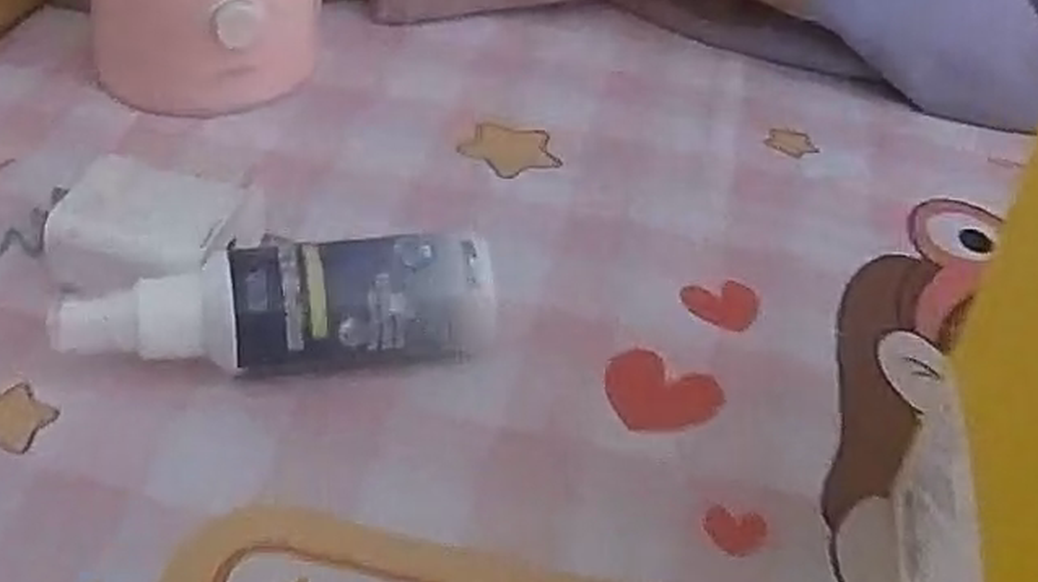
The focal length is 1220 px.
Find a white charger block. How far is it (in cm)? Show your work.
Location: (130, 221)
Opposite edges: (46, 240), (245, 185)
Span in pixels = √((245 − 46)² + (240 − 185)²) = 206 px
Actual span ≈ 6.0 cm
Distance from the camera = focal length × actual span ÷ span in pixels = 1220 × 6.0 ÷ 206 = 35.5 cm
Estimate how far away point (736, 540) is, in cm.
29.1
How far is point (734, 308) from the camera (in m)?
0.359
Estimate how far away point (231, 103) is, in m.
0.428
